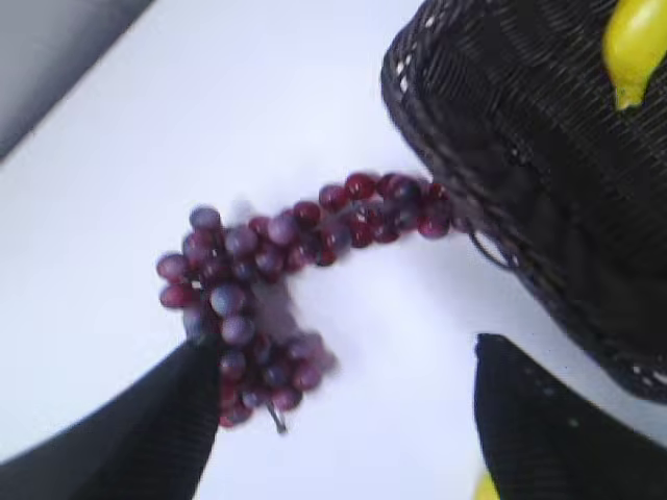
**Question:** What distance separates the grapes near (239,330) from the camera?
**Answer:** Approx. 28.2 cm.

**Question:** What distance separates the surface at (615,319) from the camera?
**Answer:** Approx. 19.4 cm.

**Question:** What distance separates the surface at (378,466) from the camera?
**Answer:** Approx. 32.0 cm.

**Question:** What distance separates the surface at (213,186) from the camera?
**Answer:** Approx. 33.8 cm.

**Question:** What distance separates the surface at (274,206) from the camera?
**Answer:** Approx. 32.5 cm.

**Question:** What distance separates the surface at (374,268) from the camera?
**Answer:** Approx. 31.3 cm.

**Question:** What's the distance from my viewpoint to the surface at (320,424)?
**Answer:** Approx. 32.8 cm.

**Question:** how far between the grapes near (239,330) and the surface at (213,186)
**Answer:** Approx. 10.5 cm.

